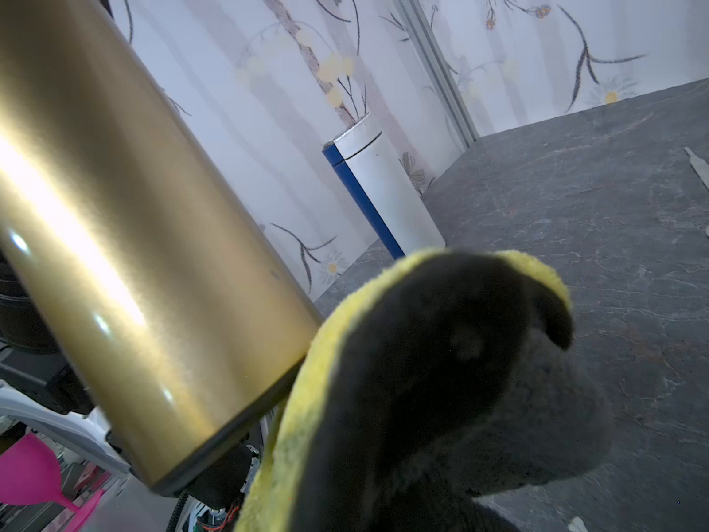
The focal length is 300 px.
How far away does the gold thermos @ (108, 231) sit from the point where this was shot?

About 0.073 metres from the camera.

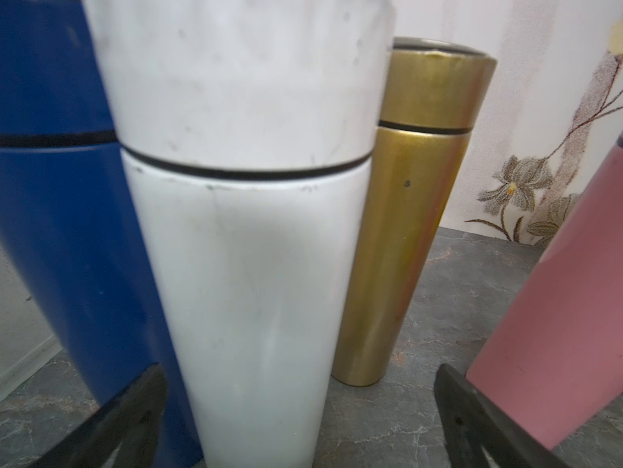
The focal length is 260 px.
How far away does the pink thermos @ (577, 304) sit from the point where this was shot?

About 0.145 metres from the camera.

